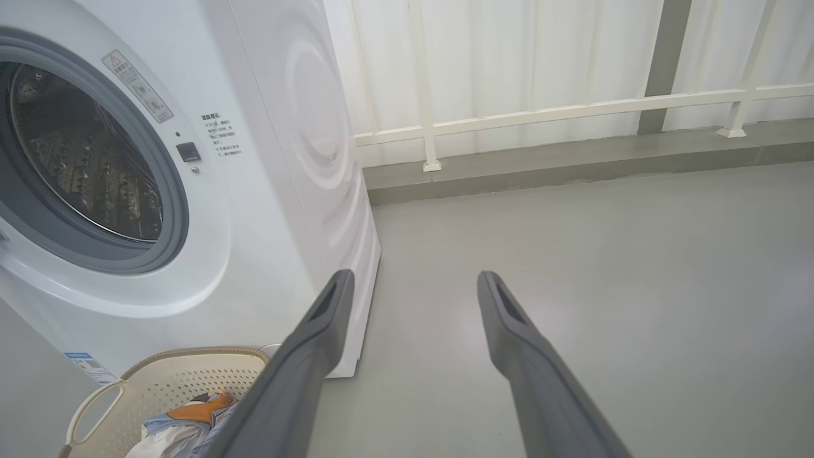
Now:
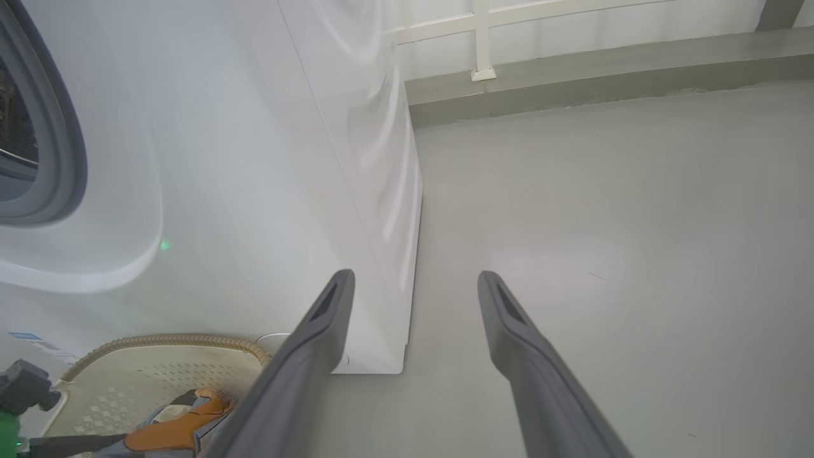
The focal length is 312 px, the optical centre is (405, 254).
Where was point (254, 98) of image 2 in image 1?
[280, 223]
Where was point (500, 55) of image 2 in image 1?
[446, 150]
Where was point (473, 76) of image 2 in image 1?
[424, 168]
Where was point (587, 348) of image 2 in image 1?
[476, 358]
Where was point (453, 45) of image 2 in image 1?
[410, 145]
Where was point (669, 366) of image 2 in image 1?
hidden
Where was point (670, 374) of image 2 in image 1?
hidden
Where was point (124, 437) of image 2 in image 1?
[165, 414]
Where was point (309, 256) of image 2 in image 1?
[297, 292]
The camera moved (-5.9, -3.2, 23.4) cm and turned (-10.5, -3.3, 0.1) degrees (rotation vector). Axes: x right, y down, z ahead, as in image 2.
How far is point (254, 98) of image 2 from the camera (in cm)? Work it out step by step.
Same point in image 1: (280, 223)
Lens distortion: small
With the camera's turn undone = (280, 223) rotated by (10.5, 3.3, -0.1) degrees = (296, 165)
Disparity in y = 165 - 98 = 67 px
Pixels from centre = 165 - 254 = -89 px
Depth = (focal length * move down - pixels from centre * move ahead) / disparity = (312 * (-3.2) - (-89) * 23.4) / 67 = (-998.4 - (-2082.6)) / 67 = 1084.2 / 67 = 16.2 cm
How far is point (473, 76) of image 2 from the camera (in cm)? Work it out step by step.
Same point in image 1: (424, 168)
Lens distortion: small
With the camera's turn undone = (424, 168) rotated by (10.5, 3.3, -0.1) degrees = (444, 102)
Disparity in x = 444 - 473 = -29 px
Pixels from centre = 444 - 405 = 39 px
Depth = (focal length * move right - pixels from centre * move ahead) / disparity = (312 * (-5.9) - 39 * 23.4) / (-29) = (-1840.8 - 912.6) / (-29) = -2753.4 / (-29) = 94.9 cm
